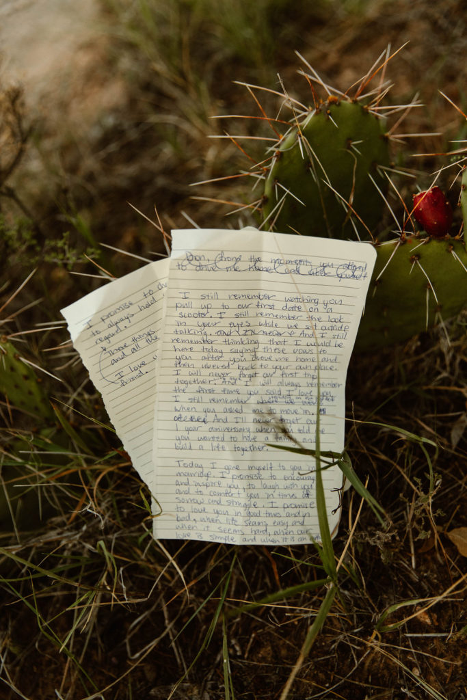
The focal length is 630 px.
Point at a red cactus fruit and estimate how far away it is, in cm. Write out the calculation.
Location: (433, 212)
Opposite edges: (426, 191), (442, 237)
Apparent span = √((442 - 426)² + (237 - 191)²) = 49 px
Physical span ≈ 3.3 cm
Distance from the camera = focal length × physical span / apparent span = 630 × 3.3 / 49 = 42.4 cm
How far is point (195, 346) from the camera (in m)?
0.443
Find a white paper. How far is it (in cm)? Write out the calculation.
Location: (252, 381)
Opposite edges: (224, 541), (277, 235)
Apparent span = √((277 - 224)² + (541 - 235)²) = 311 px
Physical span ≈ 21.9 cm
Distance from the camera = focal length × physical span / apparent span = 630 × 21.9 / 311 = 44.4 cm
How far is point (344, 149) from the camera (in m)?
0.447
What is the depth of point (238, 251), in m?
0.427
